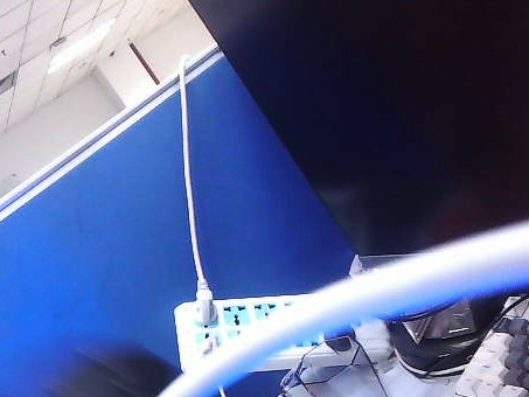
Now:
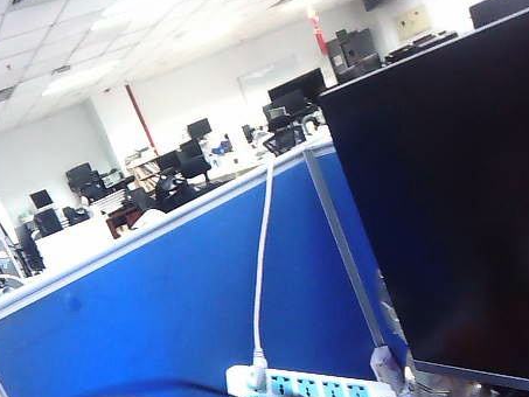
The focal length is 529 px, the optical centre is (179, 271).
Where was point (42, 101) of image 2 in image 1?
[50, 79]
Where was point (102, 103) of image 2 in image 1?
[110, 68]
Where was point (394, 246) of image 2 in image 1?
[293, 123]
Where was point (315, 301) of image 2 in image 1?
[271, 215]
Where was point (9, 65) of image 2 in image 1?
[4, 51]
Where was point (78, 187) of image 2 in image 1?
hidden
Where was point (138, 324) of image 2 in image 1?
[57, 278]
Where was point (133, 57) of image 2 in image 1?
[128, 12]
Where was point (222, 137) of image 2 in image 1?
hidden
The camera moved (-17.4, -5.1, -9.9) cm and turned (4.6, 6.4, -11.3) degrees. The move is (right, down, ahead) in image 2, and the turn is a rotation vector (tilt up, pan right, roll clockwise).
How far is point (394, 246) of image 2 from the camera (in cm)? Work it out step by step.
In image 1: (293, 123)
Lens distortion: small
Without the rotation = (293, 123) rotated by (-4.6, -6.4, 11.3) degrees = (253, 189)
Shift in x = 253 − 394 = -141 px
Pixels from centre = 253 − 179 = 74 px
Depth = (focal length × move right − pixels from centre × move ahead) / shift = (529 × (-17.4) − 74 × (-9.9)) / (-141) = (-9204.6 − (-732.6)) / (-141) = -8472 / (-141) = 60.1 cm
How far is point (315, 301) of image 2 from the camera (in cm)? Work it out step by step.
In image 1: (271, 215)
Lens distortion: small
Without the rotation = (271, 215) rotated by (-4.6, -6.4, 11.3) degrees = (216, 271)
Shift in x = 216 − 315 = -99 px
Pixels from centre = 216 − 179 = 37 px
Depth = (focal length × move right − pixels from centre × move ahead) / shift = (529 × (-17.4) − 37 × (-9.9)) / (-99) = (-9204.6 − (-366.3)) / (-99) = -8838.3 / (-99) = 89.3 cm
